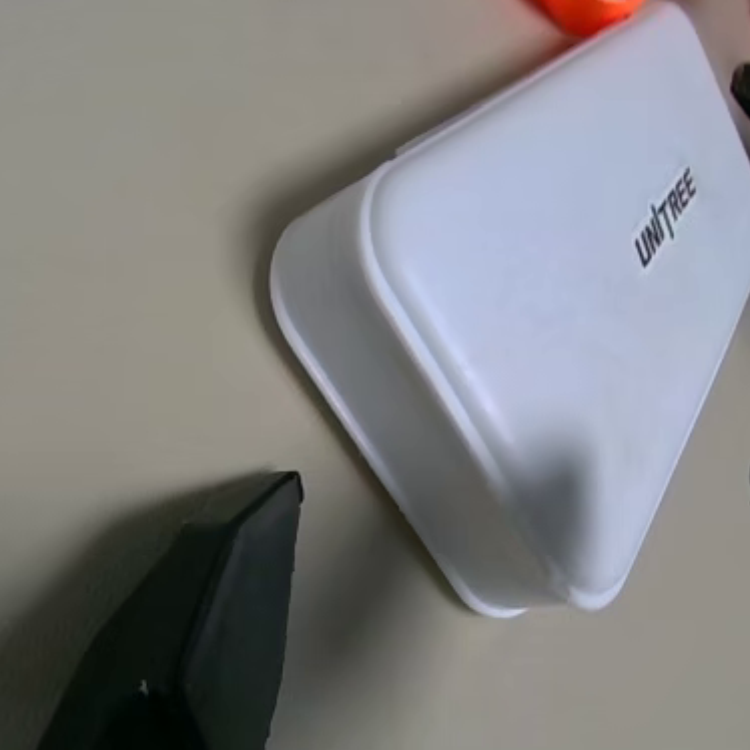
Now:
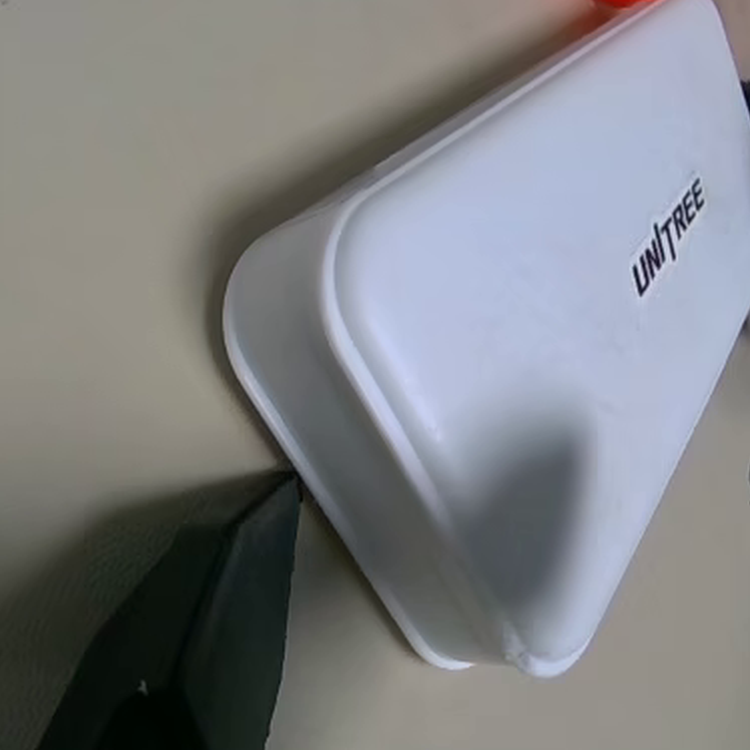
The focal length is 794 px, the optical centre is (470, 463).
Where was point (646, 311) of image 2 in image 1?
[650, 281]
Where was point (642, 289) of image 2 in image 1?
[645, 261]
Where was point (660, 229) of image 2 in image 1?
[657, 210]
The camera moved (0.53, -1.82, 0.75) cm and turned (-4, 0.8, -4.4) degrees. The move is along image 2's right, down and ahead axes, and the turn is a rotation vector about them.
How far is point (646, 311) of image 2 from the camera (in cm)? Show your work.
In image 1: (650, 281)
Lens distortion: small
Corrected for the turn = (650, 281) rotated by (4, -0.8, 4.4) degrees = (657, 237)
Shift in y = 237 - 311 = -74 px
Pixels from centre = 237 - 463 = -226 px
Depth = (focal length * move down - pixels from centre * move ahead) / shift = (794 * (-1.82) - (-226) * 0.75) / (-74) = (-1445.08 - (-169.5)) / (-74) = -1275.58 / (-74) = 17.2 cm
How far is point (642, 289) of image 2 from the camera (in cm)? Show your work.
In image 1: (645, 261)
Lens distortion: small
Corrected for the turn = (645, 261) rotated by (4, -0.8, 4.4) degrees = (654, 216)
Shift in y = 216 - 289 = -73 px
Pixels from centre = 216 - 463 = -247 px
Depth = (focal length * move down - pixels from centre * move ahead) / shift = (794 * (-1.82) - (-247) * 0.75) / (-73) = (-1445.08 - (-185.25)) / (-73) = -1259.83 / (-73) = 17.3 cm
